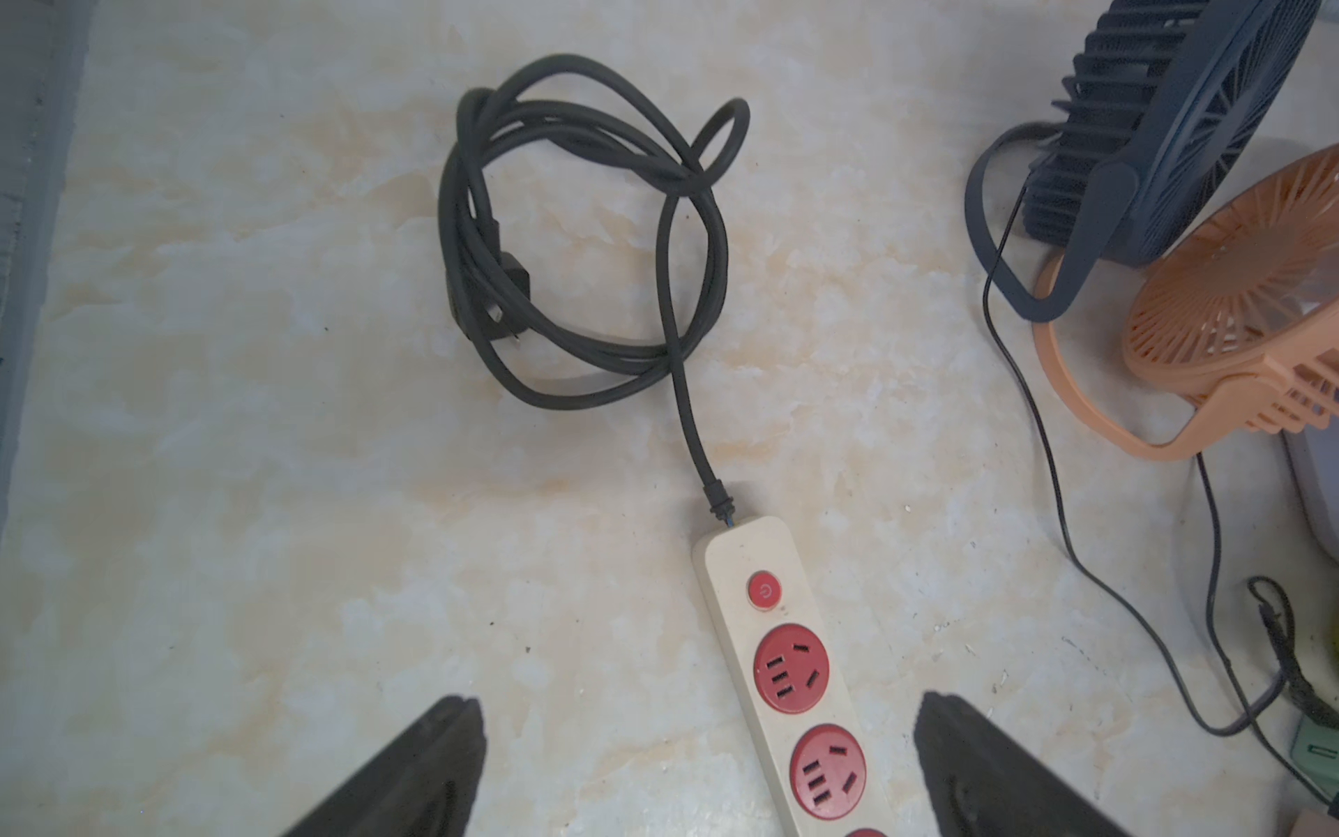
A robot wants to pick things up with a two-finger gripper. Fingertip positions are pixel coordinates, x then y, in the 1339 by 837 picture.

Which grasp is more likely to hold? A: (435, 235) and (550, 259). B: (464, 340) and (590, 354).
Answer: A

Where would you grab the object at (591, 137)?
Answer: [[413, 204], [565, 250]]

